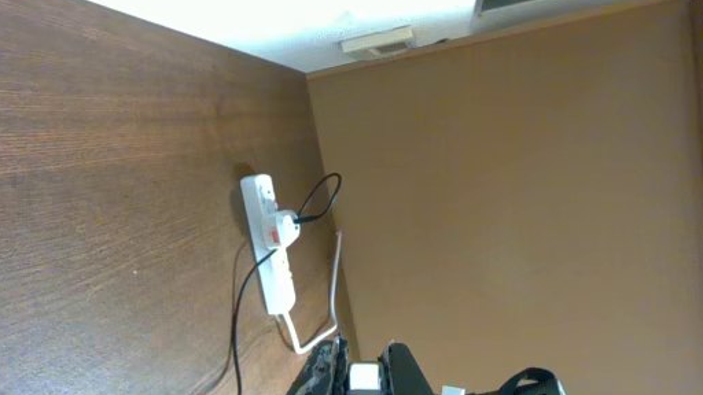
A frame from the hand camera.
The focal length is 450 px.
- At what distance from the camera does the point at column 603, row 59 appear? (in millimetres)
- It's about 851 millimetres away.
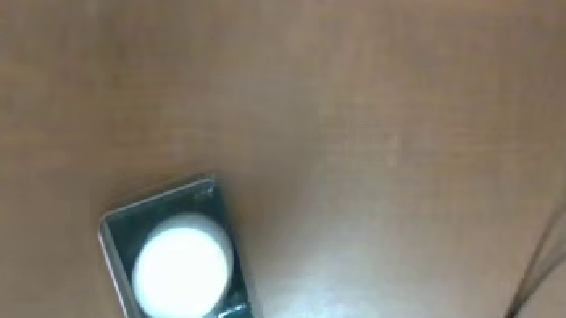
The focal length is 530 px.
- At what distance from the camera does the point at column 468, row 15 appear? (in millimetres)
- It's about 358 millimetres away.
